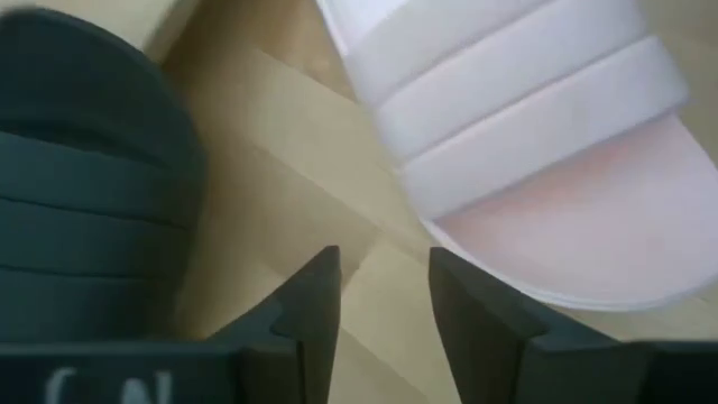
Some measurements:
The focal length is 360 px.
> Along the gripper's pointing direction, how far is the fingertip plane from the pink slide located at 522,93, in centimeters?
2
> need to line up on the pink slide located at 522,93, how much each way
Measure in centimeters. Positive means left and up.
(-4, +5)
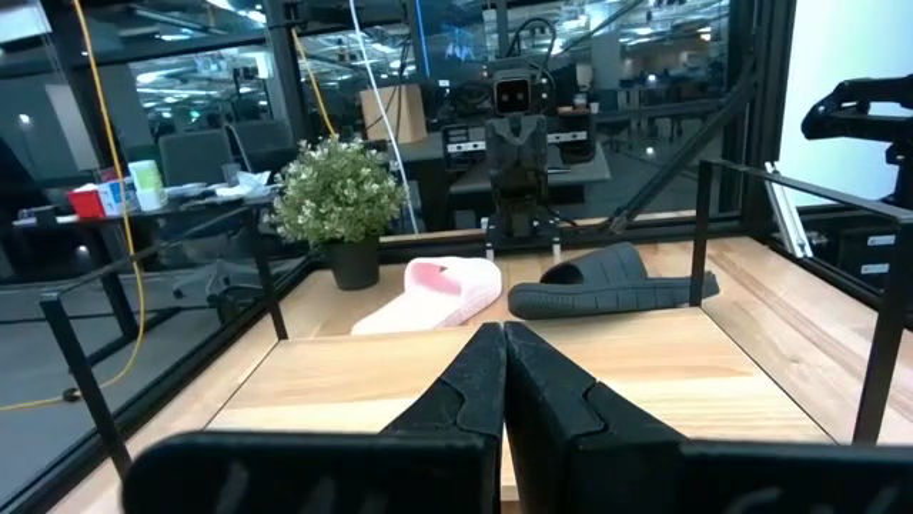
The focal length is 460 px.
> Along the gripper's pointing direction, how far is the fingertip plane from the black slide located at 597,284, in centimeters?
31
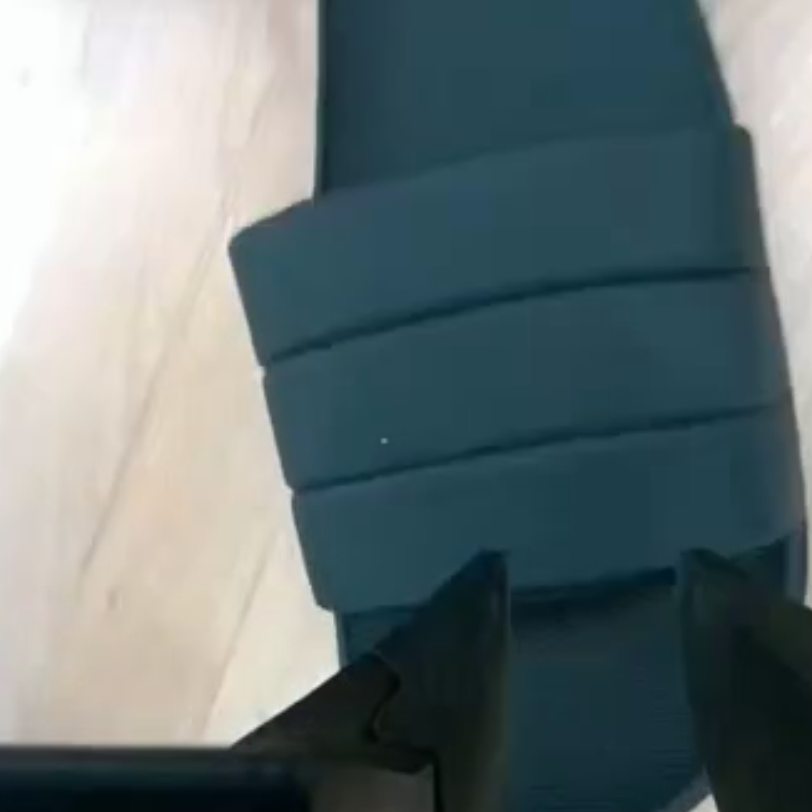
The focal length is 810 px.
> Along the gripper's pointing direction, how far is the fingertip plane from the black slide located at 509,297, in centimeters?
4
